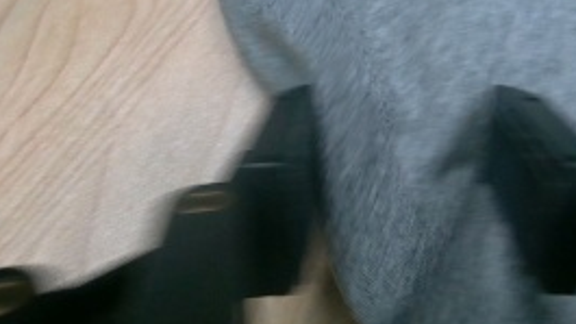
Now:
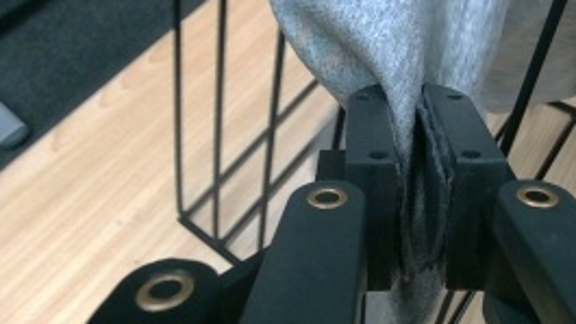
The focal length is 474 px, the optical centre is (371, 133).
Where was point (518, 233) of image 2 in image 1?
on the gripper
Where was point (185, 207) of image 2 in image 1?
out of view
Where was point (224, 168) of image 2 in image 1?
out of view
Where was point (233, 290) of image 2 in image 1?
on the gripper
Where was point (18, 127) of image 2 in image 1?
out of view
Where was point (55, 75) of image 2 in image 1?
out of view
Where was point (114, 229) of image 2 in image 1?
out of view
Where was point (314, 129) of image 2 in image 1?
out of view
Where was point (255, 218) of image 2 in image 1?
out of view
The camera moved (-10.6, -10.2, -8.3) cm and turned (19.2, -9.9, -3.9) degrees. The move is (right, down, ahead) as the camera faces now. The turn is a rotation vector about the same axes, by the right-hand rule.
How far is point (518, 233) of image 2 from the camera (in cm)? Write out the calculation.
In image 1: it moves with the camera, so can't triangulate
Estimated depth ≈ 6.8 cm
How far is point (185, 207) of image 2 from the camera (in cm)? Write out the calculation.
In image 1: out of view, so can't triangulate
Estimated depth ≈ 27.7 cm
